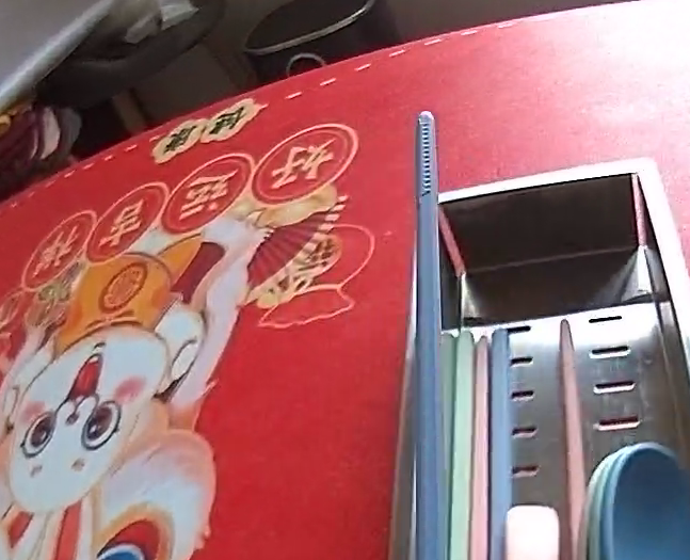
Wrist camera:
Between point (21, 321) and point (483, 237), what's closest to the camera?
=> Point (483, 237) is in front.
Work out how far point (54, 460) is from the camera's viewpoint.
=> That's 12.7 inches.
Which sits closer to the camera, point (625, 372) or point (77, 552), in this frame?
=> Should be point (625, 372).
